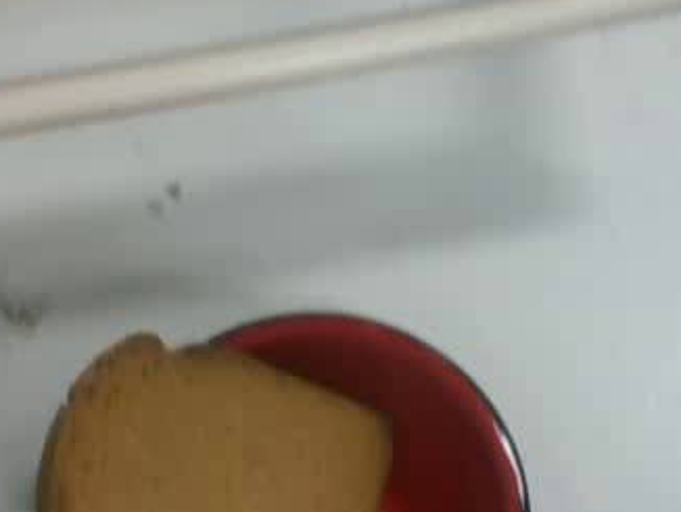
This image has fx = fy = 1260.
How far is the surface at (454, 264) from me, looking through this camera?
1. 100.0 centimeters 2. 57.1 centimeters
2
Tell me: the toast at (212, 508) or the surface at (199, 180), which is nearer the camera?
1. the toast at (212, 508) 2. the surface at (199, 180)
1
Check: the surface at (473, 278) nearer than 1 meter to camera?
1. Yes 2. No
1
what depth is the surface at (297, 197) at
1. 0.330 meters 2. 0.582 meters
2
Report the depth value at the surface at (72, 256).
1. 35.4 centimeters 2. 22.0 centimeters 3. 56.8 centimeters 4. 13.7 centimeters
3
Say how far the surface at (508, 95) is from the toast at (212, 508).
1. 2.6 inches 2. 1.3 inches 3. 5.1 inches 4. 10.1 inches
4
